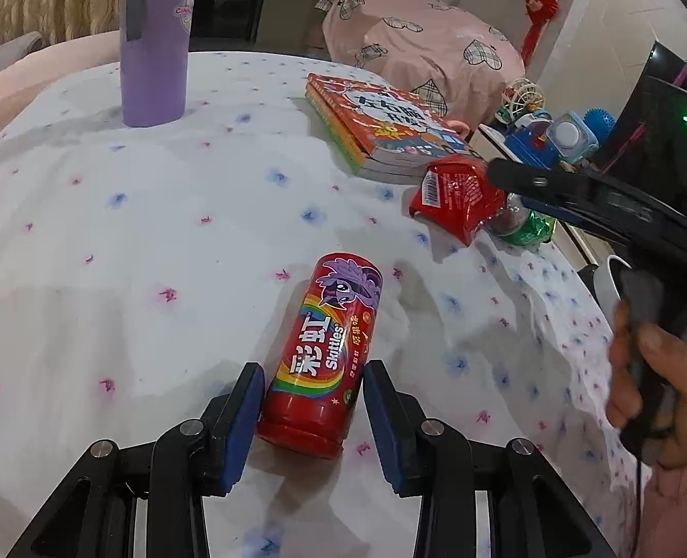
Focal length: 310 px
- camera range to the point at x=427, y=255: 20.6 cm.
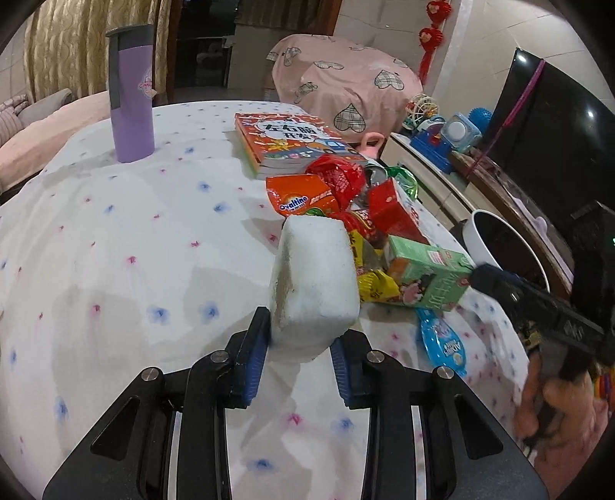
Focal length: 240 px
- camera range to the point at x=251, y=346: 8.6 cm.
